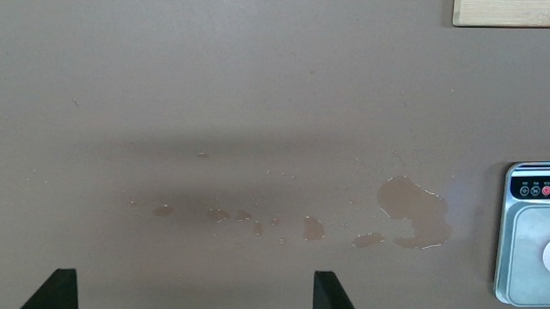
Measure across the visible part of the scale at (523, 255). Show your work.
Physical size ≈ 19.8 cm
Edge pixels: (522, 163), (522, 306)
Size in pixels = 306 - 163 = 143 px
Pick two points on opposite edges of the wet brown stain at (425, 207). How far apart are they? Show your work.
Physical size ≈ 6.7 cm
Edge pixels: (399, 218), (443, 200)
Size in pixels = √((443 - 399)² + (218 - 200)²) = 48 px
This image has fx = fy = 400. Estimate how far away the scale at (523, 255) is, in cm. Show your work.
Depth = focal length × physical size / size in pixels = 400 × 19.8 / 143 = 55.4 cm
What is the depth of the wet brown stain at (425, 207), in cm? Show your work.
Depth = focal length × physical size / size in pixels = 400 × 6.7 / 48 = 55.8 cm
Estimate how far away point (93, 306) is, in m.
0.576
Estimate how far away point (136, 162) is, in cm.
53.8
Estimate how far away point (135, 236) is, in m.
0.557
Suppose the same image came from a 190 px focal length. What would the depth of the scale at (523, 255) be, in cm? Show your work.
Depth = focal length × physical size / size in pixels = 190 × 19.8 / 143 = 26.3 cm
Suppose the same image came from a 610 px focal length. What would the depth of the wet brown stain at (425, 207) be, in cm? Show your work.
Depth = focal length × physical size / size in pixels = 610 × 6.7 / 48 = 85.1 cm
